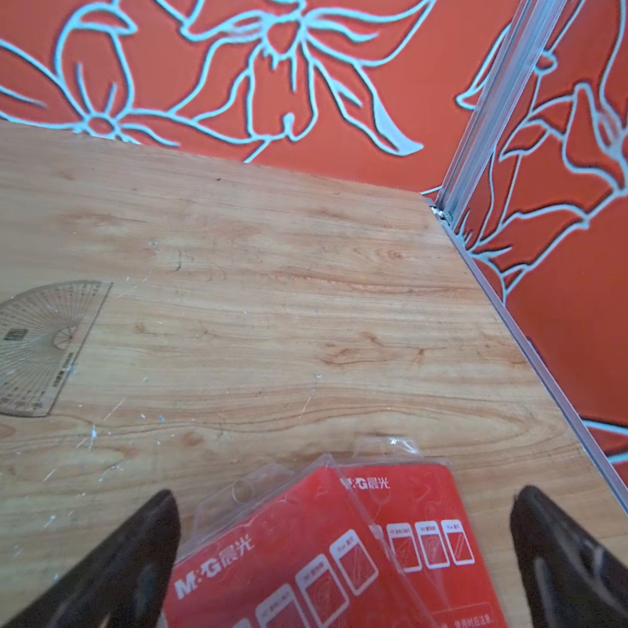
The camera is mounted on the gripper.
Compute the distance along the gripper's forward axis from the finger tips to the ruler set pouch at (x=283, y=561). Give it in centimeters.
About 2.2 centimeters
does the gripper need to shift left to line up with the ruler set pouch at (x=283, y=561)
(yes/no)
Yes
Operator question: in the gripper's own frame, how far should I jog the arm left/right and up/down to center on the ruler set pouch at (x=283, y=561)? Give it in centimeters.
Left 2.7 centimeters / down 6.2 centimeters
